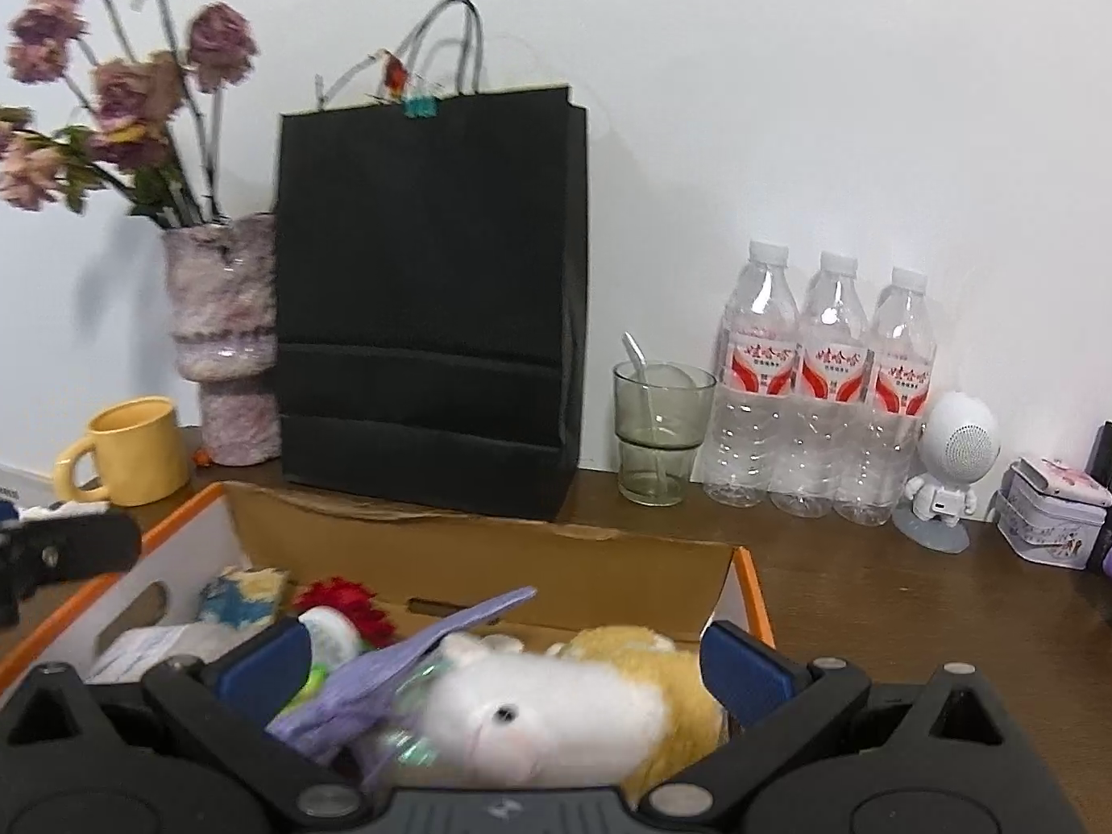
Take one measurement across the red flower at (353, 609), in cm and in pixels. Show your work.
Real size ≈ 5.3 cm
Edge pixels: (308, 588), (394, 628)
Size in the image = √((394 − 308)² + (628 − 588)²) = 95 px
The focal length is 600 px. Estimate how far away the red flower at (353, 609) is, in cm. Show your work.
Distance from the camera = focal length × real size ÷ size in the image = 600 × 5.3 ÷ 95 = 33.5 cm
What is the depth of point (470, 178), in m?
0.388
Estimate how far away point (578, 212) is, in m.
0.413
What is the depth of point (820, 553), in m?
0.434
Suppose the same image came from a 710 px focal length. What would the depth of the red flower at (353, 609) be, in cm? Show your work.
Distance from the camera = focal length × real size ÷ size in the image = 710 × 5.3 ÷ 95 = 39.6 cm
